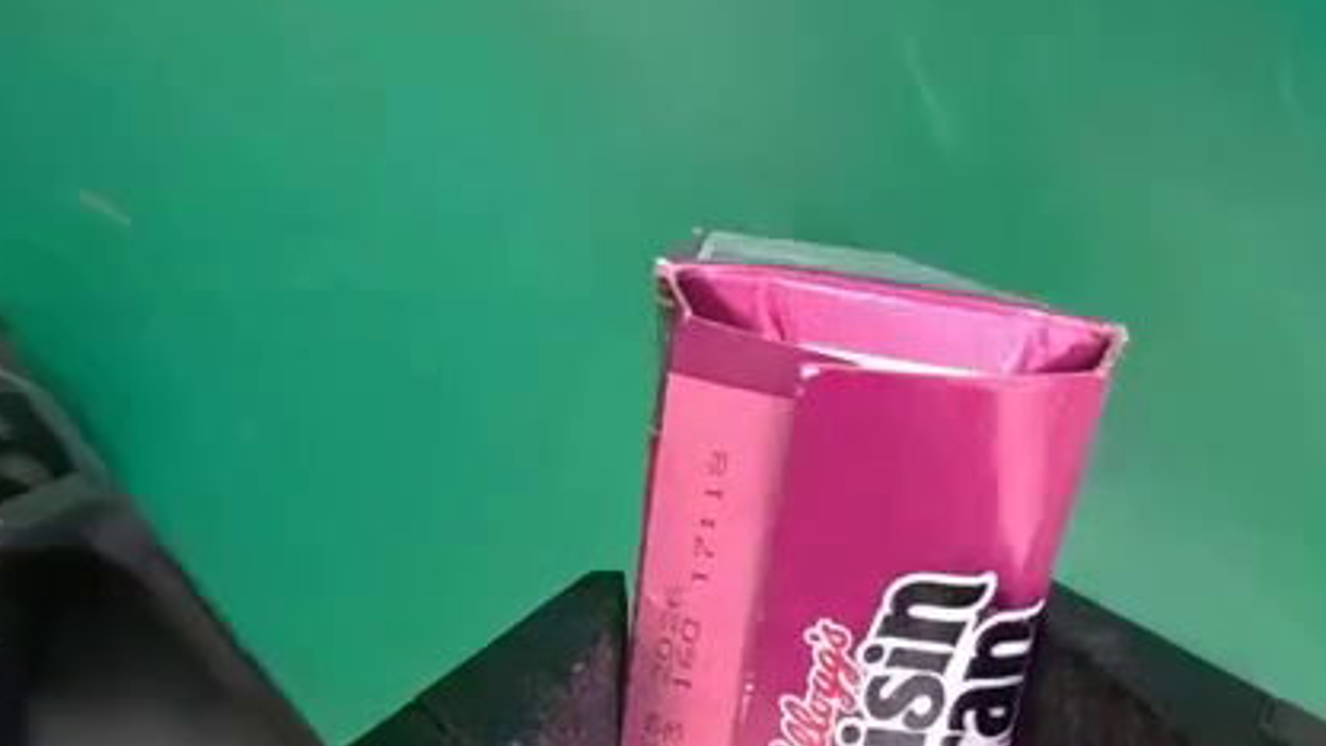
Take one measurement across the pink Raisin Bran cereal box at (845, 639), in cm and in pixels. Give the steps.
Actual size ≈ 3.6 cm
Edges: (639, 609), (1027, 666)
Size in the image = sqrt((1027 - 639)^2 + (666 - 609)^2) = 392 px
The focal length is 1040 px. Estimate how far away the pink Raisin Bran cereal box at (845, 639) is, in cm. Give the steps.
Distance = focal length * actual size / size in the image = 1040 * 3.6 / 392 = 9.6 cm
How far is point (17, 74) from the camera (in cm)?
31.3
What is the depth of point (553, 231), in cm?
29.6
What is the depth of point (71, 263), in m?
0.324
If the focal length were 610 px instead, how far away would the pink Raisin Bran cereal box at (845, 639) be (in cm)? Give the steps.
Distance = focal length * actual size / size in the image = 610 * 3.6 / 392 = 5.6 cm
